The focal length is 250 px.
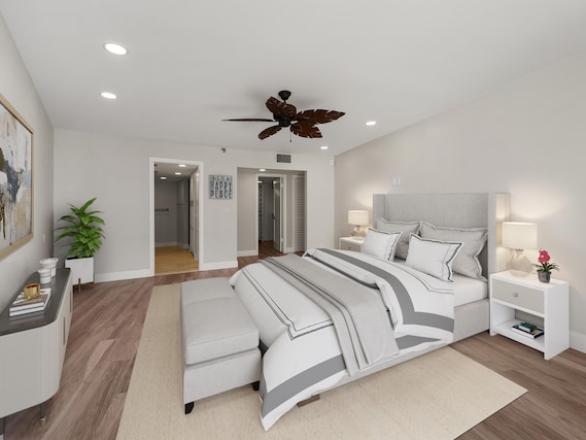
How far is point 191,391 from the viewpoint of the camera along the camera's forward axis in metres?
1.55

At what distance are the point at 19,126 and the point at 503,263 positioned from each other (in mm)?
4724

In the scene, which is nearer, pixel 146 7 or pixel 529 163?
pixel 146 7

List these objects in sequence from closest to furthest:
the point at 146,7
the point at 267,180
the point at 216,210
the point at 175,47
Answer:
the point at 146,7 → the point at 175,47 → the point at 216,210 → the point at 267,180

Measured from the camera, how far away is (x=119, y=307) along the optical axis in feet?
10.5

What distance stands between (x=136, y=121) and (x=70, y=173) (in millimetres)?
1563

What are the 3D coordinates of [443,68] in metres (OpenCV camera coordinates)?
(1.39, -1.41, 2.43)

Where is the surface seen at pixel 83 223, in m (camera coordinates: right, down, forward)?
(-3.10, 0.05, 3.65)

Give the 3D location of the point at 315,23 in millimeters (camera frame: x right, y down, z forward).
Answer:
(154, -1370, 1785)

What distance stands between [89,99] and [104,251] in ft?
8.31

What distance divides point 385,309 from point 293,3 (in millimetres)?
2213

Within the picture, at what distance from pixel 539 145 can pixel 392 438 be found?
2.96 metres

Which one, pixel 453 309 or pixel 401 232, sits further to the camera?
pixel 401 232

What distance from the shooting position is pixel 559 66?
8.06 feet

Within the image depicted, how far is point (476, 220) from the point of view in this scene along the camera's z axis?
311cm

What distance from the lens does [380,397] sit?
1799 mm

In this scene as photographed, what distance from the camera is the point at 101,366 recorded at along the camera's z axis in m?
2.03

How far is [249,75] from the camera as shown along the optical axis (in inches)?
95.6

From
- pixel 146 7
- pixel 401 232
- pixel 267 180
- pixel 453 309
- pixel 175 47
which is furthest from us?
pixel 267 180

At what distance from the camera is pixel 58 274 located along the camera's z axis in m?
2.40

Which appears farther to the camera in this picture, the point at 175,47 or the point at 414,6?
the point at 175,47

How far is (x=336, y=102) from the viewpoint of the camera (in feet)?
10.1

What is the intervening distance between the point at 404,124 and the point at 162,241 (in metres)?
7.31
